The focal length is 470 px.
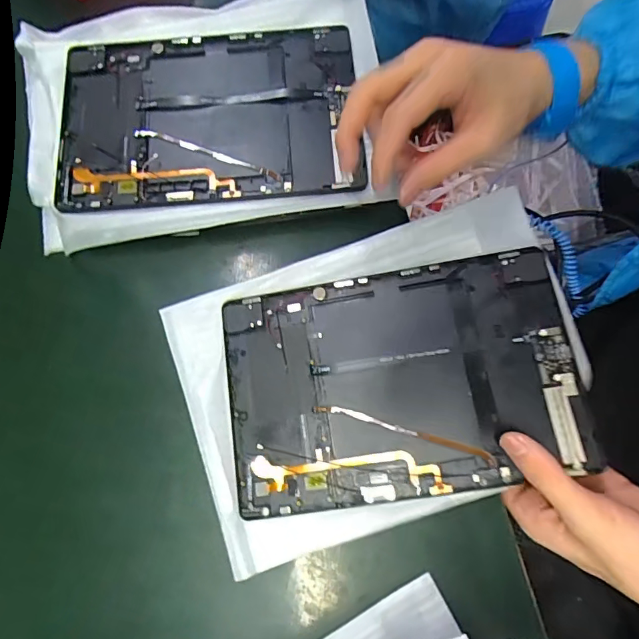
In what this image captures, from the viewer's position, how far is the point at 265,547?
0.999 feet

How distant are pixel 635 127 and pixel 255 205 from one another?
10.67 inches

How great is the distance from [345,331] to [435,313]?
0.216ft

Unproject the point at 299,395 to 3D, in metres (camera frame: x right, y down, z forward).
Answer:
(-0.014, 0.054, 0.330)

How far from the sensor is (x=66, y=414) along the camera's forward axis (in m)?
0.331

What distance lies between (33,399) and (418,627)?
303 millimetres

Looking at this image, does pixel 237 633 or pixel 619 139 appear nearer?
pixel 237 633

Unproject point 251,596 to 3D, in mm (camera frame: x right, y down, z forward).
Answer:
(-45, 181, 305)

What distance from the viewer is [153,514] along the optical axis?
1.049 feet

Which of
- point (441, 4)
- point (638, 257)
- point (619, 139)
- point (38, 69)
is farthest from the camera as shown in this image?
point (441, 4)

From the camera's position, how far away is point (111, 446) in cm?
32.8

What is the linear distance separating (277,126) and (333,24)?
0.111 metres

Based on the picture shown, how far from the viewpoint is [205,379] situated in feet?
1.099

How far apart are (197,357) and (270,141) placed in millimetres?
179

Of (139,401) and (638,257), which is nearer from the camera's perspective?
(638,257)

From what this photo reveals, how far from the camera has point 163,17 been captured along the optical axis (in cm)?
39.1

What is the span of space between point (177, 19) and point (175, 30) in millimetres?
11

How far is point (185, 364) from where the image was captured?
342 mm

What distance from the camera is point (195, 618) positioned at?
302 mm

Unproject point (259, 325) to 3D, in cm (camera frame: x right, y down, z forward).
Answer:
(-4.5, 0.5, 34.4)

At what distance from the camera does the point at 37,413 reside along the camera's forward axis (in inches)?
12.99

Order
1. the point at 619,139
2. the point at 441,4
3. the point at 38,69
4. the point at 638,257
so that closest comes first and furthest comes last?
1. the point at 638,257
2. the point at 619,139
3. the point at 38,69
4. the point at 441,4

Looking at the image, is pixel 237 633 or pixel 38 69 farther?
pixel 38 69
